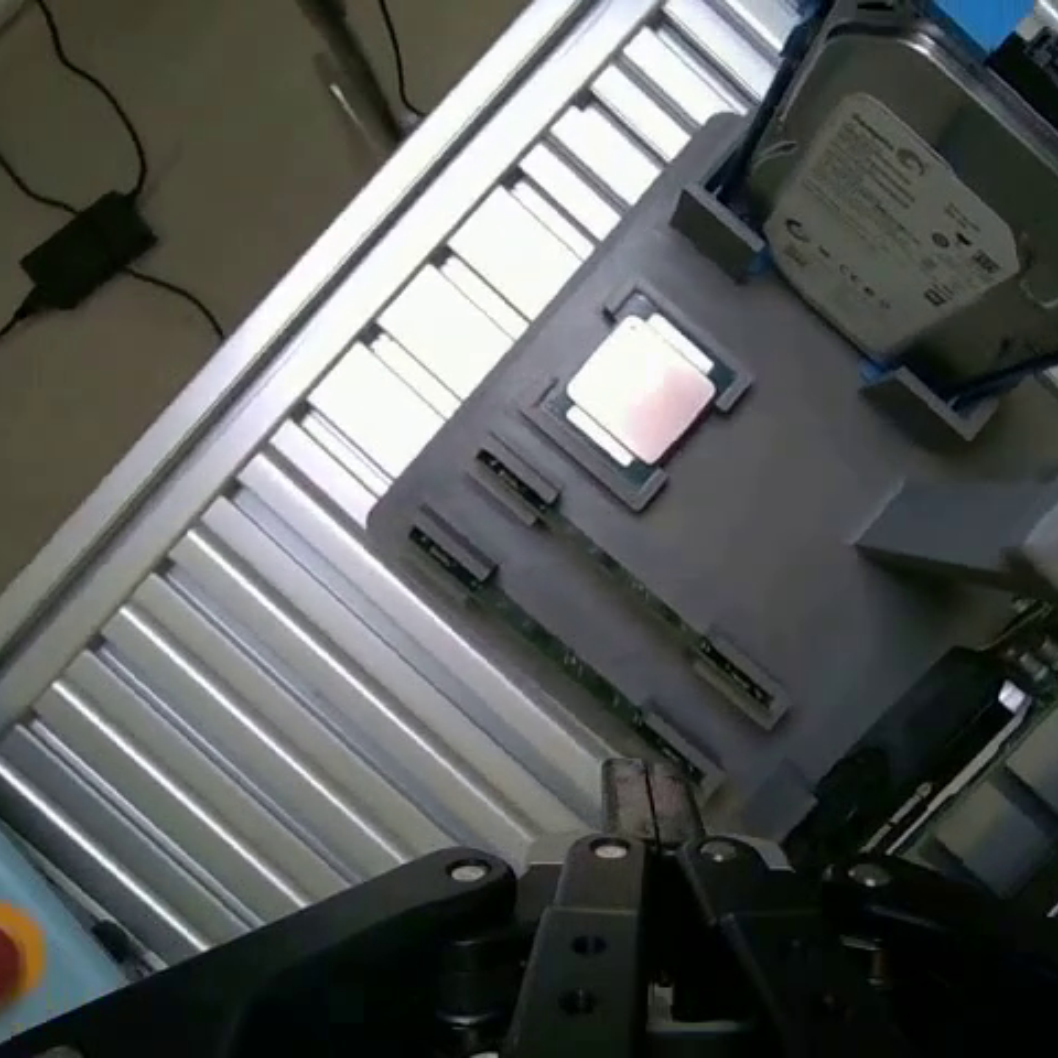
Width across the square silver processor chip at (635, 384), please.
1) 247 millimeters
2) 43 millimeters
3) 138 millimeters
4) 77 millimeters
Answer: 2
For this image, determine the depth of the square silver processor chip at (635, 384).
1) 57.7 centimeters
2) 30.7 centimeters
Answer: 2
